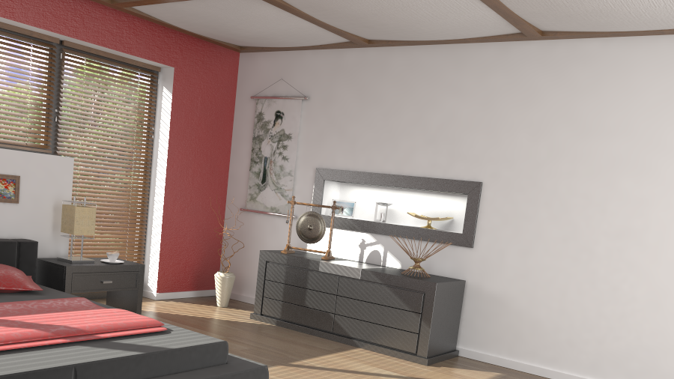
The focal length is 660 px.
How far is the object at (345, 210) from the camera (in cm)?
600.7
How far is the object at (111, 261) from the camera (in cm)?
523.8
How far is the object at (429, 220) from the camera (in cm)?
552.6
